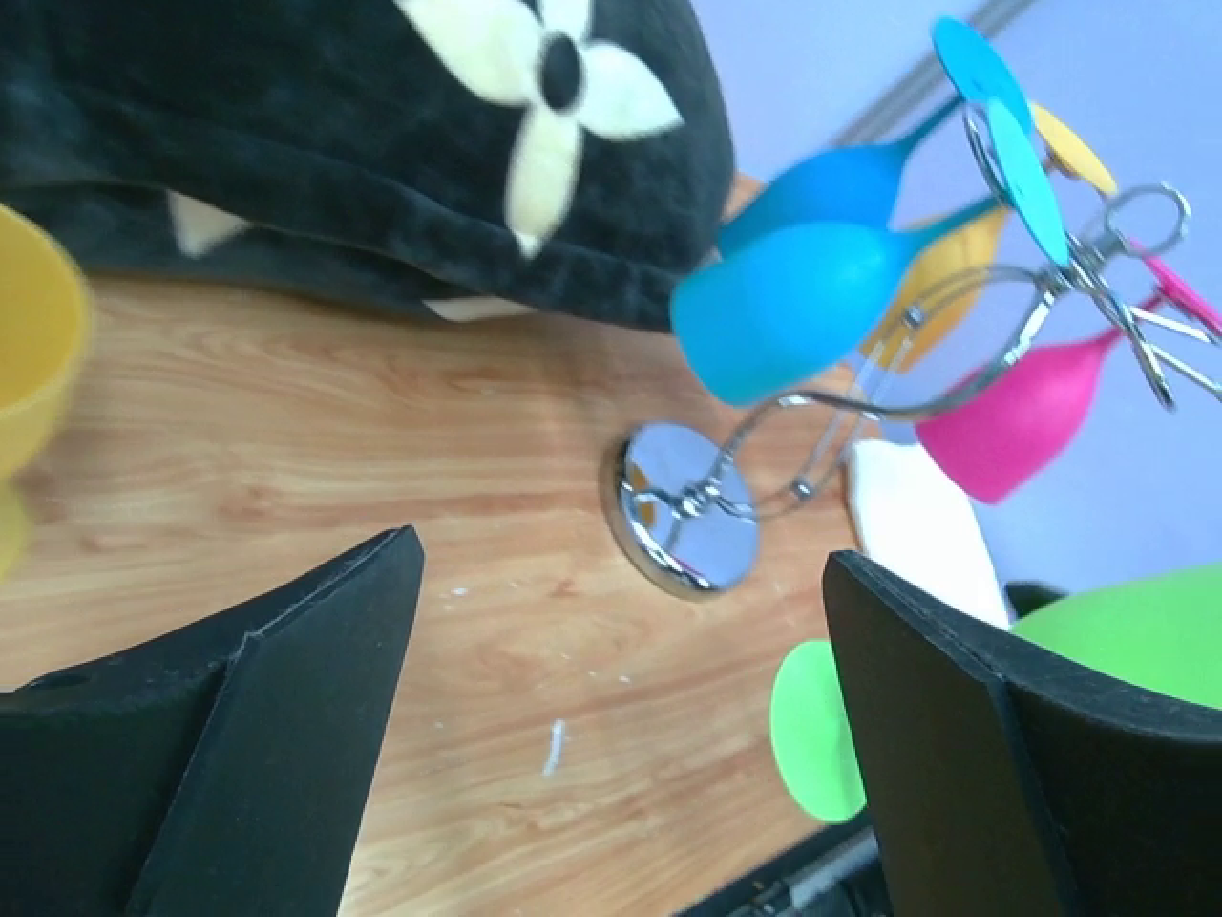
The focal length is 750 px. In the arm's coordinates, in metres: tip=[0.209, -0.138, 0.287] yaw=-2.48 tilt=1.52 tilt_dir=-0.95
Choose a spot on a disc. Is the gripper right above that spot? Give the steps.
Disc: at (697, 554)
Going straight down, the gripper lands at: (254, 796)
Error right in the image ≈ 0.254 m
Error up in the image ≈ 0.205 m
Image right, in the arm's axes = (cos(yaw), sin(yaw)) = (cos(-2.48), sin(-2.48)) = (-0.789, -0.614)
Image up, in the arm's axes = (-sin(yaw), cos(yaw)) = (0.614, -0.789)
Move = error right × image right + error up × image up = 0.254 × (-0.789, -0.614) + 0.205 × (0.614, -0.789) = (-0.075, -0.318) m
New position = tip + move = (0.209, -0.138) + (-0.075, -0.318) = (0.134, -0.456) m
Length of the move = √((-0.075)² + (-0.318)²) = 0.327 m
Lined up (within 0.02 m)? 0.327 ≥ 0.02, so no
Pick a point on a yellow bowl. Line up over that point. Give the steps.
Yellow bowl: at (44, 291)
Going straight down, the gripper lands at: (254, 796)
Error right in the image ≈ -0.135 m
Error up in the image ≈ 0.105 m
Image right, in the arm's axes = (cos(yaw), sin(yaw)) = (cos(-2.48), sin(-2.48)) = (-0.789, -0.614)
Image up, in the arm's axes = (-sin(yaw), cos(yaw)) = (0.614, -0.789)
Move = error right × image right + error up × image up = -0.135 × (-0.789, -0.614) + 0.105 × (0.614, -0.789) = (0.171, 0.000) m
New position = tip + move = (0.209, -0.138) + (0.171, 0.000) = (0.380, -0.138) m
Length of the move = √(0.171² + 0.000²) = 0.171 m
Lined up before moving (within 0.02 m)? 0.171 ≥ 0.02, so no
